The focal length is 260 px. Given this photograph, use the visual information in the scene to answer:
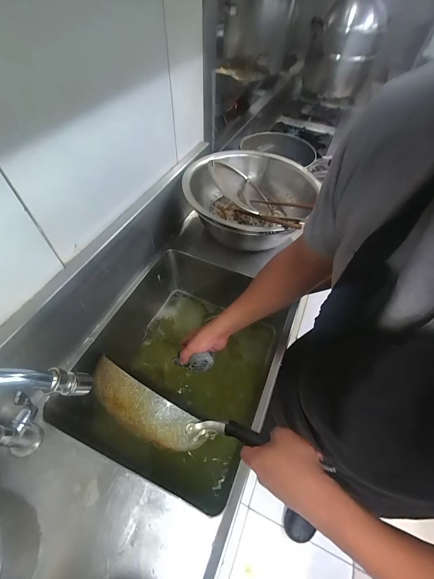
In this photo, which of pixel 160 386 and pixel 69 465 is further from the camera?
pixel 160 386

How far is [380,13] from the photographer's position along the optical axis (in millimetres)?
1336

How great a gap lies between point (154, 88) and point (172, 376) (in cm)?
66.4

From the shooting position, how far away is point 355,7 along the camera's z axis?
4.395ft

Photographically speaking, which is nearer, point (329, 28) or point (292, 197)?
point (292, 197)

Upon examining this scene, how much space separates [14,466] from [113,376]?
0.186 meters

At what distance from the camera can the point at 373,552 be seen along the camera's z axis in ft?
0.791

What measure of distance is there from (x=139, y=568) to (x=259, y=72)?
1834 millimetres

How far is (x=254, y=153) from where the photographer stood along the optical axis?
2.467 feet

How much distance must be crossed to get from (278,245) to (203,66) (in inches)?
19.22

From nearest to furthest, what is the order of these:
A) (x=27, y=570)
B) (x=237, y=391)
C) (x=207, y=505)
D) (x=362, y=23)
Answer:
(x=27, y=570) → (x=207, y=505) → (x=237, y=391) → (x=362, y=23)

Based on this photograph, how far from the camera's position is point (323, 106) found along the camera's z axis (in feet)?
5.146

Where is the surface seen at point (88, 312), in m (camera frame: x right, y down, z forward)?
(-0.260, 0.047, 0.524)

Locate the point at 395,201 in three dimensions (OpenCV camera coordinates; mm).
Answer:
(152, -75, 220)

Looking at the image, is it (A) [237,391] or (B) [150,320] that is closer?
(A) [237,391]

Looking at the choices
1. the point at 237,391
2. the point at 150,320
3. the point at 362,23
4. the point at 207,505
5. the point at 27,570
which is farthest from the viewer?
the point at 362,23

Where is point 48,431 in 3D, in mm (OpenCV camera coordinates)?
(-290, 243, 443)

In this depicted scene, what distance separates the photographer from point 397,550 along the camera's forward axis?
0.781 feet

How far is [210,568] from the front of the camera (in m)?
0.347

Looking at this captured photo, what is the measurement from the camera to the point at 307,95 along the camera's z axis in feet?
5.165

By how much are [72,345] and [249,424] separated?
1.487ft

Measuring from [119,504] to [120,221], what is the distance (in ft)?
1.592

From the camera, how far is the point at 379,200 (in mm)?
235
